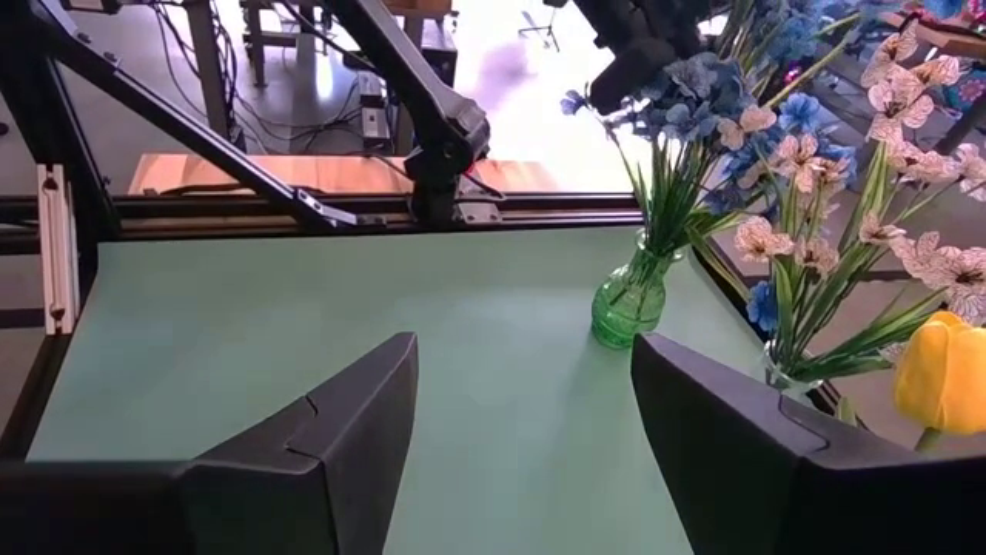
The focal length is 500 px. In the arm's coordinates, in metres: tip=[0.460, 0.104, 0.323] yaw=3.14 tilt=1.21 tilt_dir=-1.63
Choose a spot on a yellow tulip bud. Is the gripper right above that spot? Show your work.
Yellow tulip bud: at (940, 390)
Where the gripper would land: below the image
Gap right in the image ≈ 0.161 m
Gap up in the image ≈ 0.039 m
Image right, in the arm's axes = (cos(yaw), sin(yaw)) = (cos(3.14), sin(3.14)) = (-1.000, 0.002)
Image up, in the arm's axes = (-sin(yaw), cos(yaw)) = (-0.002, -1.000)
Move = gap right × image right + gap up × image up = 0.161 × (-1.000, 0.002) + 0.039 × (-0.002, -1.000) = (-0.161, -0.039) m
Target = tip + move = (0.460, 0.104) + (-0.161, -0.039) = (0.299, 0.065) m
Length of the move = √((-0.161)² + (-0.039)²) = 0.166 m
Lined up (within 0.02 m)? 0.166 ≥ 0.02, so no
